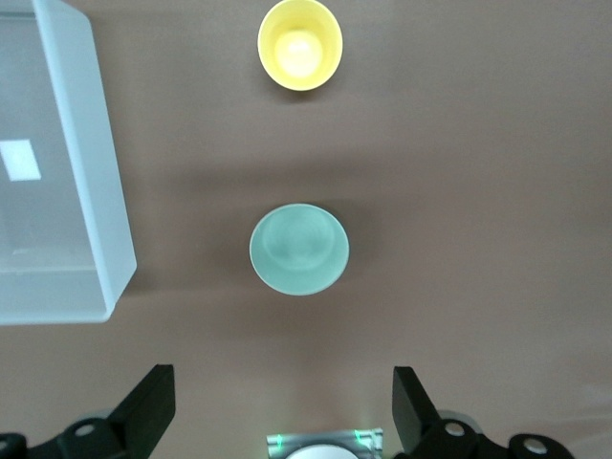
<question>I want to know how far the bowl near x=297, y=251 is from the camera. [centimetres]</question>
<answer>Around 50.2 centimetres.</answer>
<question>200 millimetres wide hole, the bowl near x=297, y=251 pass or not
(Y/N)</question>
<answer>Y.</answer>
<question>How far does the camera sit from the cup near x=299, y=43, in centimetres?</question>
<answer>Around 40.7 centimetres.</answer>
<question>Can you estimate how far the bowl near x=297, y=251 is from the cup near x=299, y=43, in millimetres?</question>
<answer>Around 252 millimetres.</answer>
